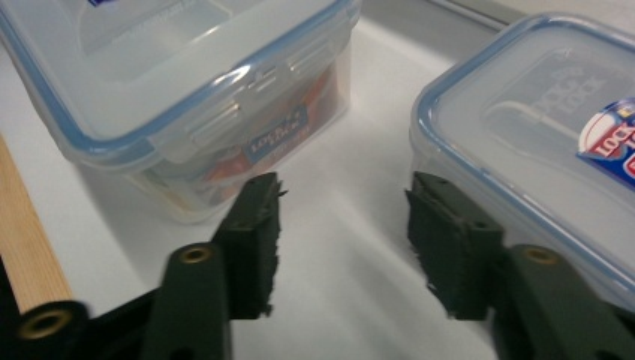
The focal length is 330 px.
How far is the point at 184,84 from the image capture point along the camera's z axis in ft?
0.366

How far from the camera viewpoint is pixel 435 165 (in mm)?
111

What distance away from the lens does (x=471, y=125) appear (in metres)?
0.110

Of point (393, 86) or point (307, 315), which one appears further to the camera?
point (393, 86)

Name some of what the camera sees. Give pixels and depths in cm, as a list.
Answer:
- large box [186, 96]: 10.8 cm
- small box [524, 141]: 10.4 cm

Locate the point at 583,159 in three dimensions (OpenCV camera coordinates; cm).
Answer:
(8.0, -0.6, 9.7)

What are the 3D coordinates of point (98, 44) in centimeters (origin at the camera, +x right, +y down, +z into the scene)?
(-8.7, -5.4, 12.8)

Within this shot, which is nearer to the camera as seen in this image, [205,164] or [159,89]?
[159,89]

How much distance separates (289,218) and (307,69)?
6.8 cm

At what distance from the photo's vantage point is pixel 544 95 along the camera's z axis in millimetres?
112

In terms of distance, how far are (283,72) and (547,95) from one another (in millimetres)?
93

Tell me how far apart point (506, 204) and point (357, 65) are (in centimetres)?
13.7

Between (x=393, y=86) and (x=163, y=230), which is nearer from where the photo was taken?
(x=163, y=230)

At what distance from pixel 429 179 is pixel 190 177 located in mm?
92

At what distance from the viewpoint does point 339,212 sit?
0.155 meters

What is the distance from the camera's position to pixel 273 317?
0.135 m

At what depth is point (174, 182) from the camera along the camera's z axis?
129 mm

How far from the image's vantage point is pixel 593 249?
0.085 metres
